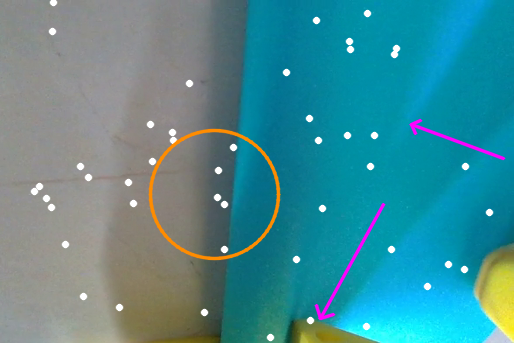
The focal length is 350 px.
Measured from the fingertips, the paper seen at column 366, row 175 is 54 mm away.
